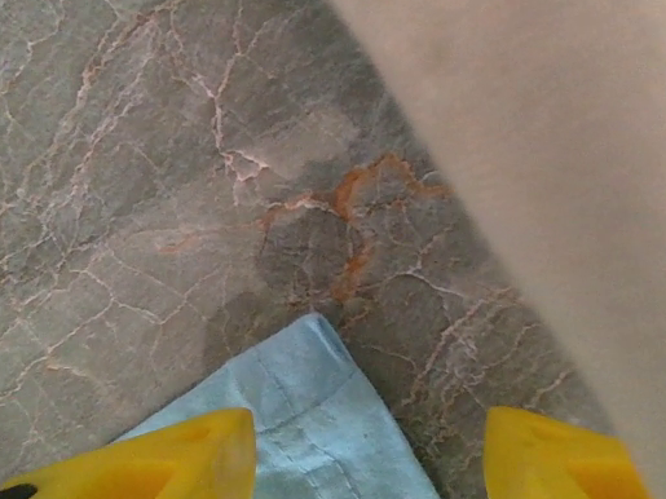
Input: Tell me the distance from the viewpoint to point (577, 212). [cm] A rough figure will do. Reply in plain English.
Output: Its depth is about 9 centimeters.
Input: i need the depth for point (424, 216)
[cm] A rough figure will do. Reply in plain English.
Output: I'd say 10 centimeters.
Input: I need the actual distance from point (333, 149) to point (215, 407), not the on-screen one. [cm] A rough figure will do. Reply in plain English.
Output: Straight line: 6 centimeters.
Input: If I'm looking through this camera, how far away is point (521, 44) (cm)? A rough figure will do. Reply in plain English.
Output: The camera is 9 centimeters from point (521, 44).
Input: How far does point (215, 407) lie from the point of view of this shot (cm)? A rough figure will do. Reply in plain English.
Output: Depth: 10 centimeters.
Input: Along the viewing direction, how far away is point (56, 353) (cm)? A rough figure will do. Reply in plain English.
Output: Around 11 centimeters.
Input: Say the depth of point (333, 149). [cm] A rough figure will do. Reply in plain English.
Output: Roughly 10 centimeters.
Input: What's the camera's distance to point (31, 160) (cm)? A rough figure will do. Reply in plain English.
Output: Point (31, 160) sits about 10 centimeters away.
